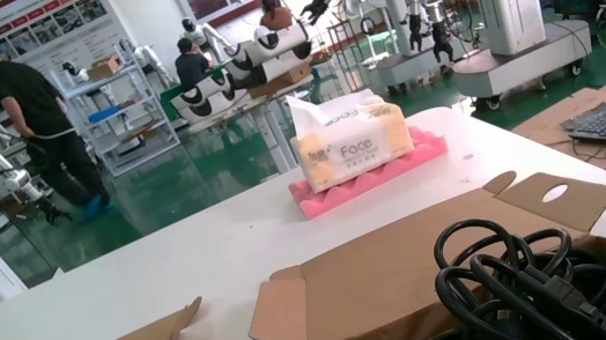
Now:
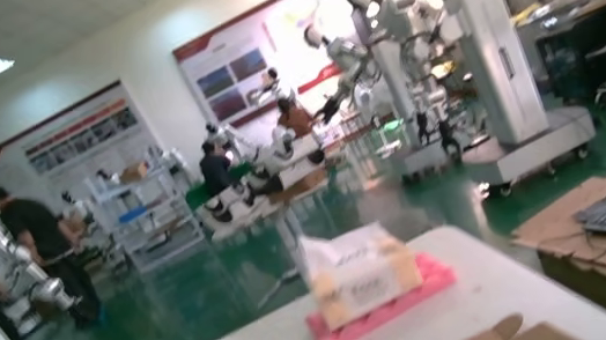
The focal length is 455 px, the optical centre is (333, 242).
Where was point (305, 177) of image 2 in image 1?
[290, 70]
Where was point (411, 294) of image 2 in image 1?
[400, 160]
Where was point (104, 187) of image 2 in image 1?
[71, 83]
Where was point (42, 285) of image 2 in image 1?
[7, 176]
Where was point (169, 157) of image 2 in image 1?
[142, 54]
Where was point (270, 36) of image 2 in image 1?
out of view
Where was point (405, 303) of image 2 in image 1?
[394, 169]
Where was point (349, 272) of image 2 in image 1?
[339, 131]
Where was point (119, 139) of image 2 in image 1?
[86, 30]
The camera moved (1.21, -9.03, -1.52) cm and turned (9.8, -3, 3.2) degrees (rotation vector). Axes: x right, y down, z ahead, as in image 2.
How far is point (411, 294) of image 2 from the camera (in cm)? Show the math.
Match in image 1: (400, 160)
Lens distortion: small
Without the rotation = (400, 160) rotated by (-9.8, 3, -3.2) degrees = (421, 234)
Parallax in y = 234 - 294 = -60 px
Pixels from centre = 234 - 242 = -8 px
Depth = (focal length × move down - pixels from centre × move ahead) / parallax = (455 × (-9.03) - (-8) × (-1.52)) / (-60) = (-4108.65 - 12.16) / (-60) = -4120.81 / (-60) = 68.7 cm
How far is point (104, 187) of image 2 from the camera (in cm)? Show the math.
Match in image 1: (71, 83)
Lens distortion: small
Without the rotation = (71, 83) rotated by (-9.8, 3, -3.2) degrees = (106, 182)
Parallax in y = 182 - 187 = -5 px, too small to triangulate
Depth ≈ 666.4 cm
